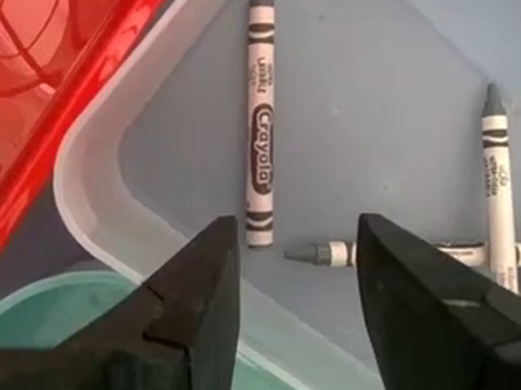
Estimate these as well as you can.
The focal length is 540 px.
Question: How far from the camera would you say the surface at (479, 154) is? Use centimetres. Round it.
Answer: The depth is 20 cm.

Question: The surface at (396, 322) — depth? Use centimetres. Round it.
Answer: 9 cm from the camera.

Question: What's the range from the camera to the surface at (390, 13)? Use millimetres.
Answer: 183 mm from the camera.

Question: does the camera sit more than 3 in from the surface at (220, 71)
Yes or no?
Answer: yes

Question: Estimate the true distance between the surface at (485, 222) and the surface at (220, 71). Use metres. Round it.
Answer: About 0.11 m, straight-line.

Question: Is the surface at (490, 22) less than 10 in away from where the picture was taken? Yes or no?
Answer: yes

